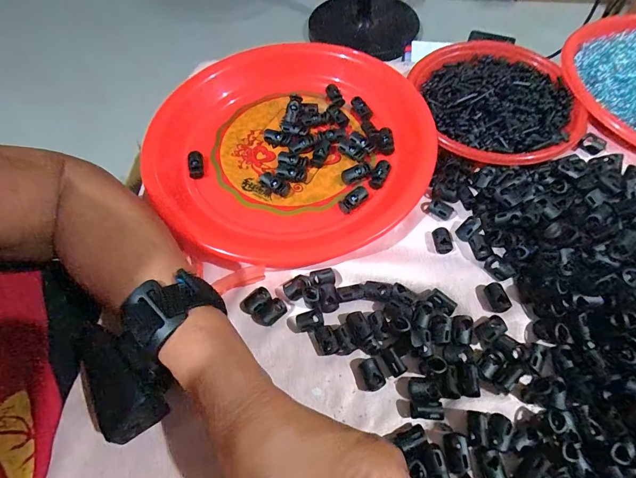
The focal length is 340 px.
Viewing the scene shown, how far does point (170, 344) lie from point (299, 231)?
0.136m

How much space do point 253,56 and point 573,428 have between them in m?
0.412

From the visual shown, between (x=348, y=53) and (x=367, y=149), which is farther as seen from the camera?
(x=348, y=53)

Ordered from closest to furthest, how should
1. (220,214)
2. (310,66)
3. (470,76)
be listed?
(220,214), (470,76), (310,66)

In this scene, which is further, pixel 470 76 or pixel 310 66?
pixel 310 66

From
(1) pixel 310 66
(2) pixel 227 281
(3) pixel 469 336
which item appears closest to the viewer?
(3) pixel 469 336

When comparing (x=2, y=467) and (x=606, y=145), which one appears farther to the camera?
(x=606, y=145)

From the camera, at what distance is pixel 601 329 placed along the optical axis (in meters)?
0.224

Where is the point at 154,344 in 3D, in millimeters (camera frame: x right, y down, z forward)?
(-92, 60, 192)

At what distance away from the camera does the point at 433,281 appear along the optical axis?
25.8 cm

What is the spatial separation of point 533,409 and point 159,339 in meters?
0.236

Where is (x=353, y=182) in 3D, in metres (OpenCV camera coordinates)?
(0.032, -0.051, 0.305)

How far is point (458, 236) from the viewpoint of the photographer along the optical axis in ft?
0.925

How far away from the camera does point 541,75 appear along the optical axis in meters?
0.327

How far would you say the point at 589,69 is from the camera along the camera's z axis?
331mm

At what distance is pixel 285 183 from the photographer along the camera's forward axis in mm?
303

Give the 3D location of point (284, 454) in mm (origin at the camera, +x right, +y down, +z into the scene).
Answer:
(-14, 93, 146)

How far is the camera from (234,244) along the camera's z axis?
0.899 ft

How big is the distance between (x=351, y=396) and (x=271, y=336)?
6.9cm

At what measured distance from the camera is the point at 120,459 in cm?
21.2

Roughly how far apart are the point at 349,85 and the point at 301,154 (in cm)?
10.4

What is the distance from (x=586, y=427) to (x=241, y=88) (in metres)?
0.403

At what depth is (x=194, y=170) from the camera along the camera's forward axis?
0.319 m
